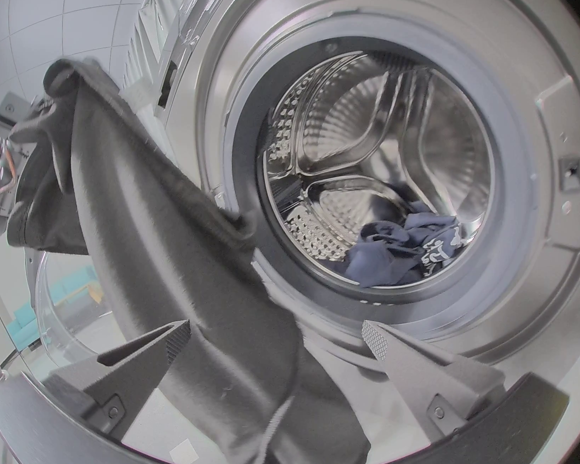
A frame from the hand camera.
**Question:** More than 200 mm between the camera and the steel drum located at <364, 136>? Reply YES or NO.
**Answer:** YES.

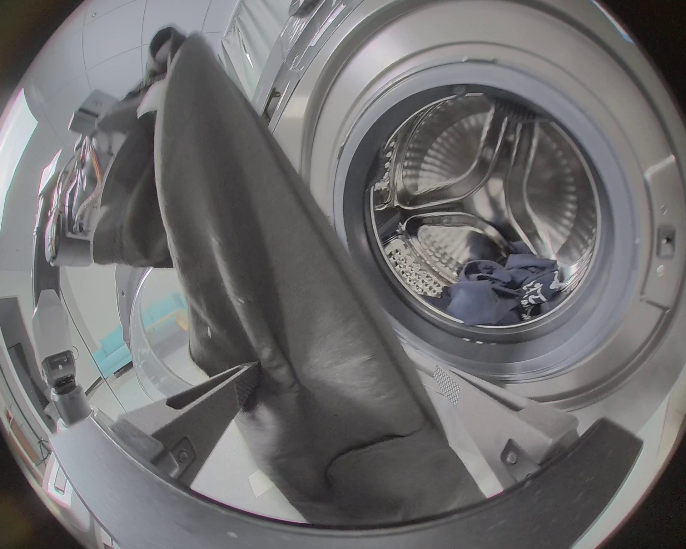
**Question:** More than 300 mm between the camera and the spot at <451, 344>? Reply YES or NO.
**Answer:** NO.

